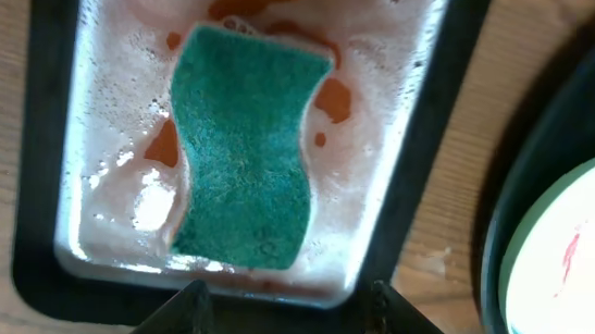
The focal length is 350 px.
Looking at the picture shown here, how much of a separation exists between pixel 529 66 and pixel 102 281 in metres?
0.280

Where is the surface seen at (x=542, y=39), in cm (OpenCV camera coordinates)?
(14.7, -7.7, 21.5)

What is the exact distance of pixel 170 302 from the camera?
7.5cm

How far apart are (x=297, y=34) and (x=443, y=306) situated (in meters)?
0.214

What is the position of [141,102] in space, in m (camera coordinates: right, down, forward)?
(-0.078, -0.032, 0.176)

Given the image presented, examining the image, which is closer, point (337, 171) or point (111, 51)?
point (111, 51)

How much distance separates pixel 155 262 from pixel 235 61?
12.1cm

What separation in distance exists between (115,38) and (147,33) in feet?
0.049

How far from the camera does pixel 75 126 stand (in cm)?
17.2

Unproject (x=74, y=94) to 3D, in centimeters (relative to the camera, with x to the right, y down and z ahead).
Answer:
(-10.8, -3.5, 16.8)

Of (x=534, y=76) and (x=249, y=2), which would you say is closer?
(x=249, y=2)

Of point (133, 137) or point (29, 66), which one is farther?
point (133, 137)

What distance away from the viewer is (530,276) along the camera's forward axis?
0.247 m

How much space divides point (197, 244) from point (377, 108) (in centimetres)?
12.4

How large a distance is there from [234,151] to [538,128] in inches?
7.39

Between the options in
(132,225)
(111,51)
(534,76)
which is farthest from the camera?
(534,76)

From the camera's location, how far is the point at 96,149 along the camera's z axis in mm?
177

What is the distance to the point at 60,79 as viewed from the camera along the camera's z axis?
15.9 cm

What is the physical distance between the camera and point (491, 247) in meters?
0.234

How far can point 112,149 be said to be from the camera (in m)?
0.178

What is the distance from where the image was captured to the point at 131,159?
181 millimetres

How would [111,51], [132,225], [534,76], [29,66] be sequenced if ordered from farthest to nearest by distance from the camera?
1. [534,76]
2. [132,225]
3. [111,51]
4. [29,66]

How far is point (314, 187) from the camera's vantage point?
0.204 m
